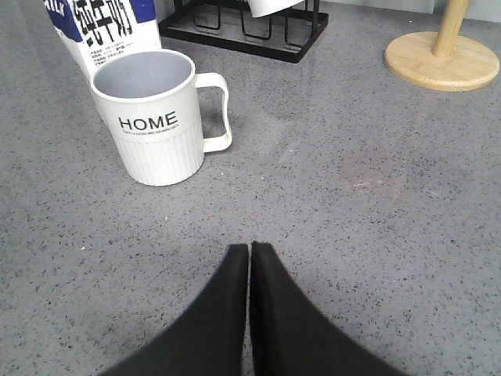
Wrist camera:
Give your best guess for how wide the cup located at (126, 86) is. Give it in m. -> About 0.105 meters, judging by the image.
Work out how far the cup located at (126, 86) is from the camera's viewpoint. Give it in m. -> Maybe 0.349 meters.
